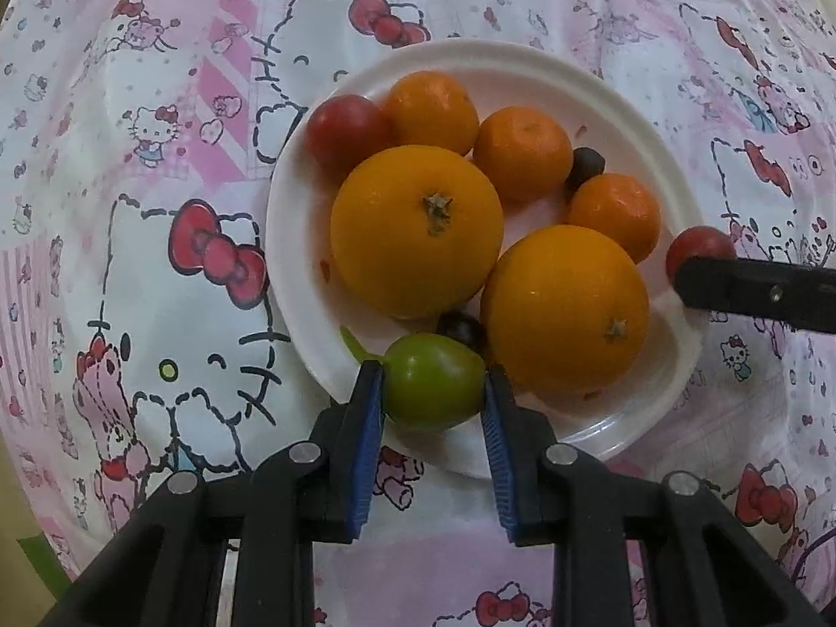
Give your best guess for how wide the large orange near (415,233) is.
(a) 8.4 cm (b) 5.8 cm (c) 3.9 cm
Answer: b
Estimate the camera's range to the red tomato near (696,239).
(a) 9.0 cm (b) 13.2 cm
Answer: b
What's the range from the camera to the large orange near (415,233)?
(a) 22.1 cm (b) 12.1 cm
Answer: b
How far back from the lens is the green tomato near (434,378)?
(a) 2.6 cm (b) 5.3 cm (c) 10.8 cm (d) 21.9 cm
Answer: c
